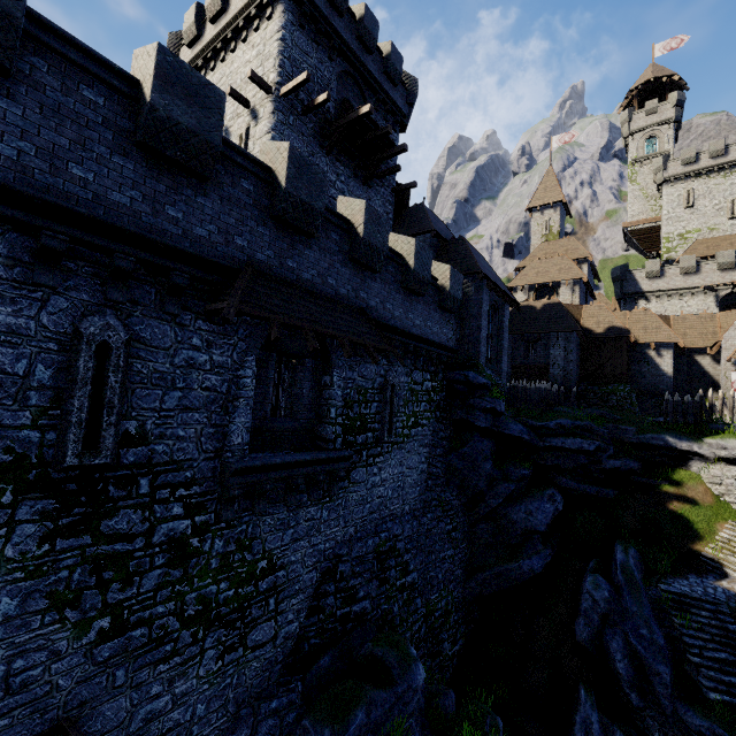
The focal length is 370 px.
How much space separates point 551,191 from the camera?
41625 mm

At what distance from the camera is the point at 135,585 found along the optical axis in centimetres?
711

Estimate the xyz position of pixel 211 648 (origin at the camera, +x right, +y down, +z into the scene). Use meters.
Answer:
(-3.56, 6.36, 8.35)

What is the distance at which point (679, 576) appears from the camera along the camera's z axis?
1673cm

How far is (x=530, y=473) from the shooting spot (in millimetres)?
19375

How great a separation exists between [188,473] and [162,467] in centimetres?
57

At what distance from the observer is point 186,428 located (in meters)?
7.88

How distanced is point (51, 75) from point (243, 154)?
3.46m

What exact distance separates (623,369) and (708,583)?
51.5 feet

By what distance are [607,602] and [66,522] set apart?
59.2ft

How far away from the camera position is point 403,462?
14719mm

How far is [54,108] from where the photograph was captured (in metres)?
5.79

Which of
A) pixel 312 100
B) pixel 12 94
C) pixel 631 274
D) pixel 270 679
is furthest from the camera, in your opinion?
pixel 631 274

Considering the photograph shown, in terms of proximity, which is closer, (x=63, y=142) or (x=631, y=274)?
(x=63, y=142)

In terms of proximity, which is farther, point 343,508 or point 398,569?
point 398,569

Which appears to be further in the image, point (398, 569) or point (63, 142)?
point (398, 569)

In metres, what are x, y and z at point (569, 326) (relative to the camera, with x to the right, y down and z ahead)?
(15.27, -3.18, 27.84)

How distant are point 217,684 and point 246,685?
936 millimetres

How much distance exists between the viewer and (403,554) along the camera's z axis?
45.4 ft

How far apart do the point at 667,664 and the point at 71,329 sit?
20492mm

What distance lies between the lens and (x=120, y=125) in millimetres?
6504

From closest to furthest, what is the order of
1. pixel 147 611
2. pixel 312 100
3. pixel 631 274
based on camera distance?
pixel 147 611, pixel 312 100, pixel 631 274

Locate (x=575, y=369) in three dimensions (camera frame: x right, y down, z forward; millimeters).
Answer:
(16111, 134, 28562)
